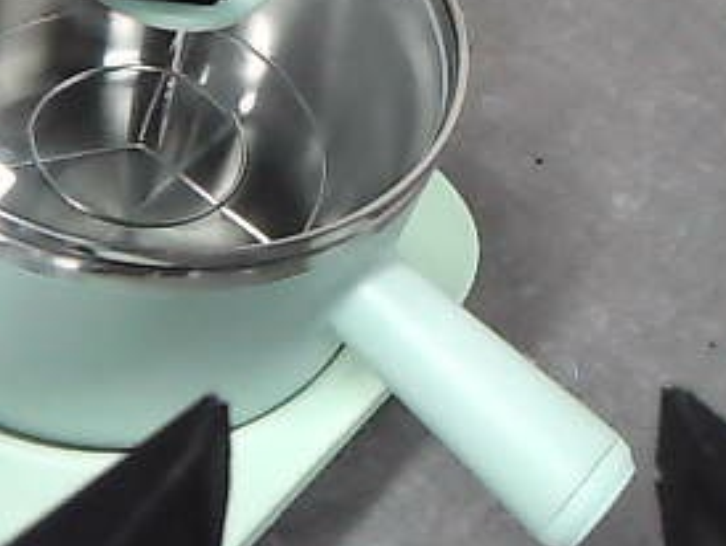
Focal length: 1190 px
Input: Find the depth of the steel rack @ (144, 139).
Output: Roughly 34.6 cm
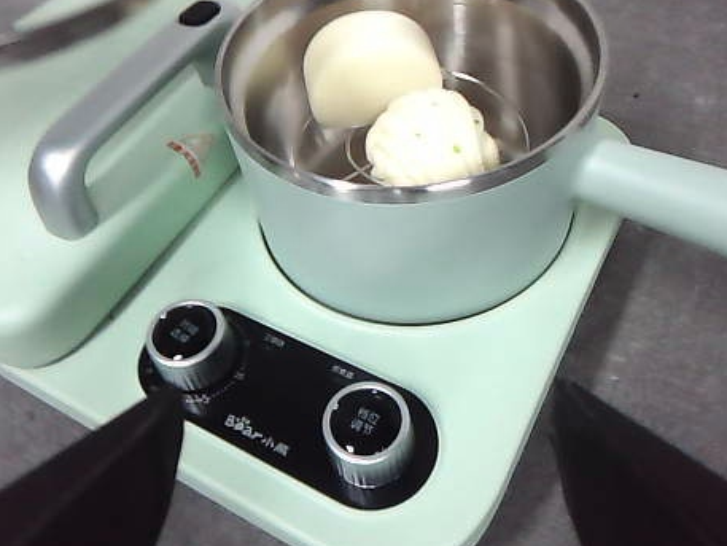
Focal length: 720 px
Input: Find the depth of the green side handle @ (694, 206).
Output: Roughly 25.8 cm
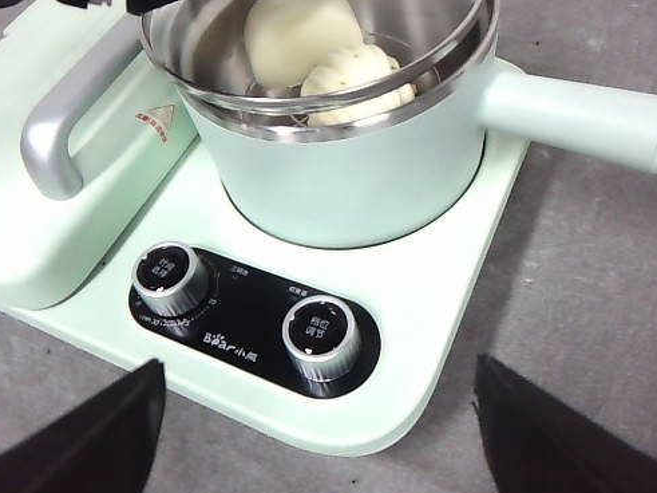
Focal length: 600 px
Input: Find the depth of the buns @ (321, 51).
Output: Roughly 31.4 cm
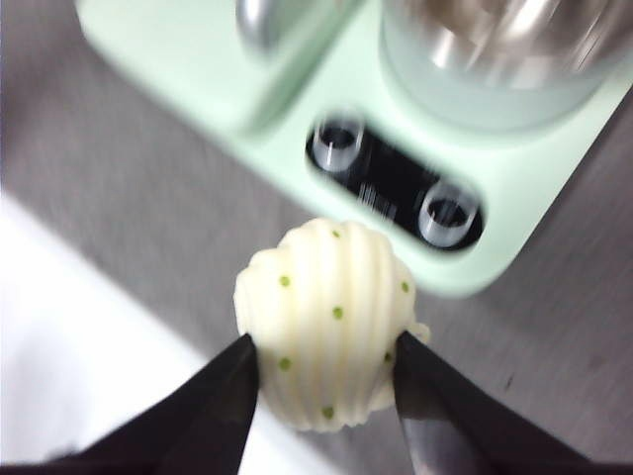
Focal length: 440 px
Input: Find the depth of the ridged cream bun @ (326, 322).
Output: Roughly 11.3 cm
